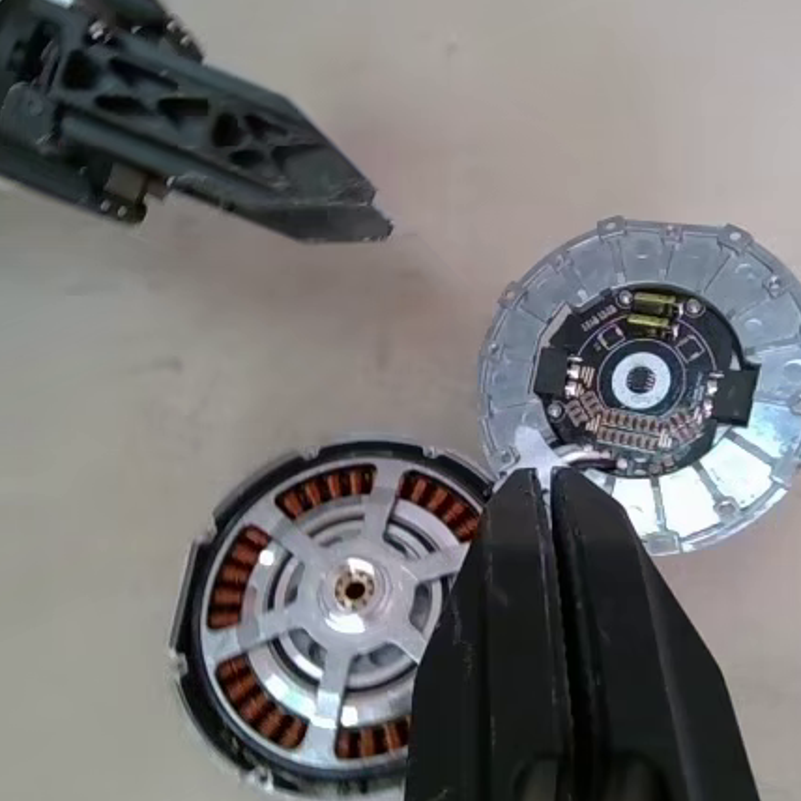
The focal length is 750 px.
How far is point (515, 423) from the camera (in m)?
0.199
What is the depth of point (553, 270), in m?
0.208
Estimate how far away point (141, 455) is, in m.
0.248
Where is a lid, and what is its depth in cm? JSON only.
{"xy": [655, 386], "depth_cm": 19.0}
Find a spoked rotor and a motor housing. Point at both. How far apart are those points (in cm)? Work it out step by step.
Spoked rotor: at (347, 592), depth ≈ 18.5 cm
Motor housing: at (244, 676), depth ≈ 17.6 cm
Gap across the image ≈ 2.9 cm
Depth gap = 18.5 − 17.6 = 0.9 cm
Straight-line distance = √(gap across the image² + depth gap²) = √(2.9² + 0.9²) = 3.0 cm
